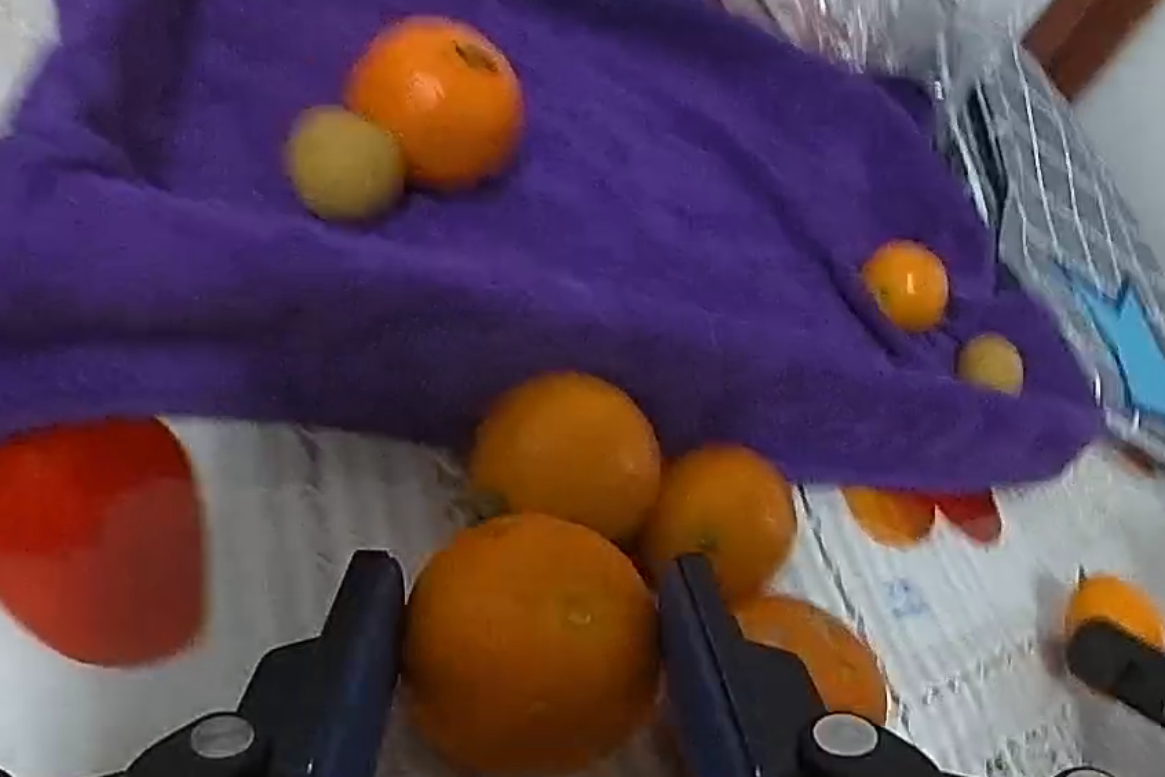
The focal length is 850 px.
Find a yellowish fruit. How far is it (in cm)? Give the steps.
Pixel: (349, 164)
Edges: (288, 141), (400, 197)
Apparent size = √((400 − 288)² + (197 − 141)²) = 125 px
Real size ≈ 2.8 cm
Distance from the camera = focal length × real size / apparent size = 850 × 2.8 / 125 = 19.0 cm
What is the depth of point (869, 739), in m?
0.073
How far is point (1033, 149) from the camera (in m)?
0.439
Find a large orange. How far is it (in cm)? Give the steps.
Pixel: (562, 445)
Edges: (478, 431), (660, 469)
Apparent size = √((660 − 478)² + (469 − 431)²) = 186 px
Real size ≈ 3.3 cm
Distance from the camera = focal length × real size / apparent size = 850 × 3.3 / 186 = 15.1 cm
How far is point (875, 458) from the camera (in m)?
0.208
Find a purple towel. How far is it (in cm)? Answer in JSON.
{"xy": [700, 190], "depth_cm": 27.6}
